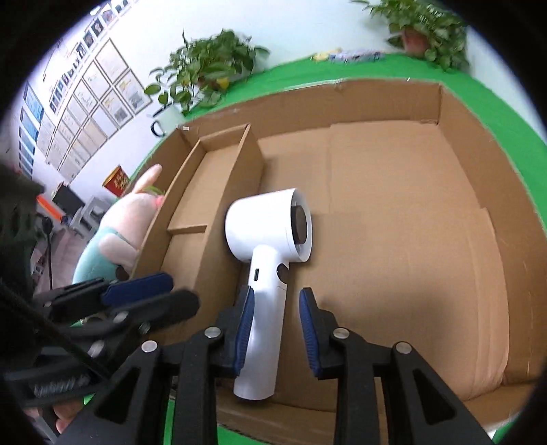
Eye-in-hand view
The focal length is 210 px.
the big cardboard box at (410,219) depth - 16.7 cm
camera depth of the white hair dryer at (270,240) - 15.0 cm
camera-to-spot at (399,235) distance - 16.4 cm
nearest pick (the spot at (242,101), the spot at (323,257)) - the spot at (323,257)
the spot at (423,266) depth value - 14.2 cm
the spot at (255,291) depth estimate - 13.4 cm
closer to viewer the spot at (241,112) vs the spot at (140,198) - the spot at (140,198)
